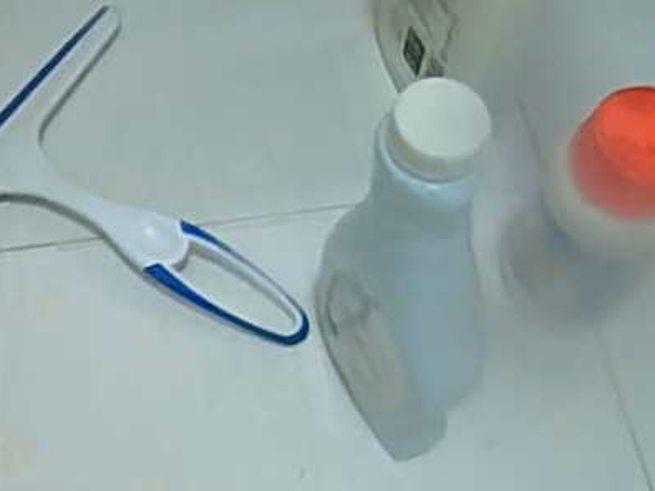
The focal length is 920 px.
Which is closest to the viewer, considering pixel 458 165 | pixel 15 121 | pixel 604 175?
pixel 458 165

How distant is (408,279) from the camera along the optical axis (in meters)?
0.33

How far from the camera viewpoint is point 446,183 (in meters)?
0.29

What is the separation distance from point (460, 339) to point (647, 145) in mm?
112

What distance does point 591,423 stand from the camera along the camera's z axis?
1.479ft

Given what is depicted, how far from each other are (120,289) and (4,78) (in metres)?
0.15

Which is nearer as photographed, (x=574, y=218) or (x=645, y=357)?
(x=574, y=218)

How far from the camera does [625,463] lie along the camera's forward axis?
447 mm

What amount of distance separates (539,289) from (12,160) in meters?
0.28

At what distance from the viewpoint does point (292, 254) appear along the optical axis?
49.4 cm

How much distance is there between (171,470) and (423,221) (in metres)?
0.19

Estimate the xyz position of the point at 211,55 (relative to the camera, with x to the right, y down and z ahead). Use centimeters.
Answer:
(-7.0, -11.5, 55.6)

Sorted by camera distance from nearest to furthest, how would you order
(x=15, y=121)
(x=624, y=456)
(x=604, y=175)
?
(x=604, y=175) < (x=624, y=456) < (x=15, y=121)

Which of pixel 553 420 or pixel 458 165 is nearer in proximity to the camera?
pixel 458 165

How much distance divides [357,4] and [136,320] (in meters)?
0.24

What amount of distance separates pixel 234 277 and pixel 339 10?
7.36 inches

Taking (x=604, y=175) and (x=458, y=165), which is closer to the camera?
(x=458, y=165)

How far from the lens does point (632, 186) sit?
1.241 ft

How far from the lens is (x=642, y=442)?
1.481 feet

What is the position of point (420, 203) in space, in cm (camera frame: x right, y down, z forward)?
(2.9, -1.3, 29.3)

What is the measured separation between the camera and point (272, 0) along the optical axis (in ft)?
1.89

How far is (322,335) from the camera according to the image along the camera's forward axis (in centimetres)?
46.3

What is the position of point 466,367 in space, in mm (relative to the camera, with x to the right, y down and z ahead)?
(54, 48, 362)
